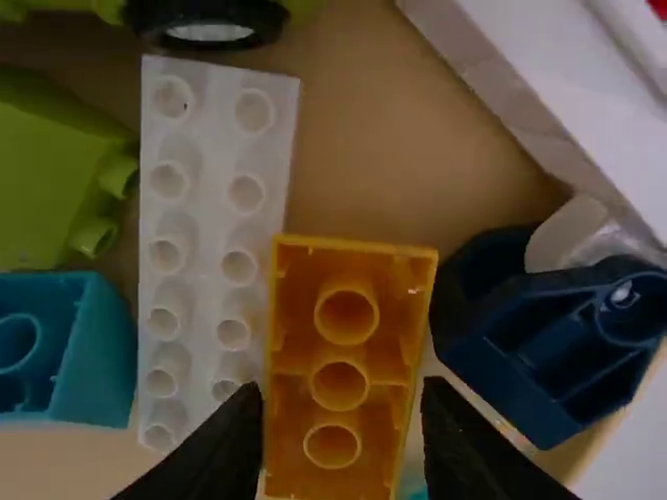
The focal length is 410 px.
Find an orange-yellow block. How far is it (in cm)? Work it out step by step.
Pixel: (293, 439)
Edge pixels: (266, 364), (415, 378)
Size in pixels = √((415 − 266)² + (378 − 364)²) = 150 px
Physical size ≈ 3.1 cm
Depth = focal length × physical size / size in pixels = 410 × 3.1 / 150 = 8.5 cm
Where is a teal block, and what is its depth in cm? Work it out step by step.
Pixel: (95, 355)
Edge pixels: (68, 272), (68, 423)
Size in pixels = 423 − 272 = 151 px
Physical size ≈ 3.3 cm
Depth = focal length × physical size / size in pixels = 410 × 3.3 / 151 = 9.0 cm
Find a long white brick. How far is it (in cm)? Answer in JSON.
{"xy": [214, 230], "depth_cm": 9.3}
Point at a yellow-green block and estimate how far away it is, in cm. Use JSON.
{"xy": [47, 168], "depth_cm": 7.7}
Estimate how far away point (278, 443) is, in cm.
9.2
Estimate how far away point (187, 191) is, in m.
0.089
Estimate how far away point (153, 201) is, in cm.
9.1
